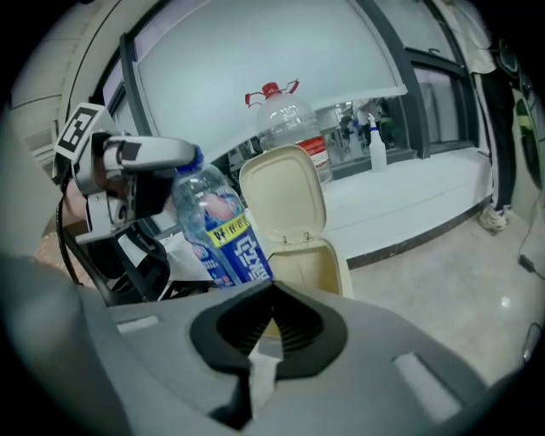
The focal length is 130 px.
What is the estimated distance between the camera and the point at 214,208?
124mm

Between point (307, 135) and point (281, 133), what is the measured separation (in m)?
0.09

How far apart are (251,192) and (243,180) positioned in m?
0.04

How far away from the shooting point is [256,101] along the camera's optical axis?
56.1cm

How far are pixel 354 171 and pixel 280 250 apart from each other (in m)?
0.61

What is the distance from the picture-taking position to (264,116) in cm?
39.9

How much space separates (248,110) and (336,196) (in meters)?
0.65

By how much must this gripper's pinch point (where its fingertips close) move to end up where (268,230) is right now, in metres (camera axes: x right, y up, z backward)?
(-0.006, 0.014, -0.257)

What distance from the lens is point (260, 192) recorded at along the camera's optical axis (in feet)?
1.04

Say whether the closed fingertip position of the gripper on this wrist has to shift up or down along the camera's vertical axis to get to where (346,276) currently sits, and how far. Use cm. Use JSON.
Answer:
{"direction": "down", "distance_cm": 5.7}

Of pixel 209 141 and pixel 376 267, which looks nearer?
pixel 376 267

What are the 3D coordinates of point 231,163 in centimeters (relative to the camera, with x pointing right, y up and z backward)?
(-27.7, 35.3, -79.3)

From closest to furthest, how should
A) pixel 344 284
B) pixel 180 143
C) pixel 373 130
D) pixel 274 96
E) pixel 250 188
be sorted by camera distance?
pixel 180 143 → pixel 344 284 → pixel 250 188 → pixel 274 96 → pixel 373 130

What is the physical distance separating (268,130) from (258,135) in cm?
7.8

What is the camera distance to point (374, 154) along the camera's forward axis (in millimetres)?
516

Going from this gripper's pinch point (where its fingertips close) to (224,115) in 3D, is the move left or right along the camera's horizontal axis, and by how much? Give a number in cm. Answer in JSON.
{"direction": "left", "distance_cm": 27.6}

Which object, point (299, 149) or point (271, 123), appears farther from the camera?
point (271, 123)

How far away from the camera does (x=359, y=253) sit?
20.39 inches

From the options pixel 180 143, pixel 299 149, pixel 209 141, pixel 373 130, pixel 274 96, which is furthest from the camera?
pixel 209 141

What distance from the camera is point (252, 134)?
25.91 inches

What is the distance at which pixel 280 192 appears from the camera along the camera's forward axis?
306mm

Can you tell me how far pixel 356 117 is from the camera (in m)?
0.59

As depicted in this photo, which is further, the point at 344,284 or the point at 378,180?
the point at 378,180

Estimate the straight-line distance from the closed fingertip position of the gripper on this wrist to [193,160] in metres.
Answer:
0.14

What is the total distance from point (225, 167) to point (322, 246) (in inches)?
31.10

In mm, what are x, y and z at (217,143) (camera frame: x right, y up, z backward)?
(-344, 452, -700)

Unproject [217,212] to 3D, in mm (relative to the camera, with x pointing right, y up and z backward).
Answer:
(-56, 4, -125)
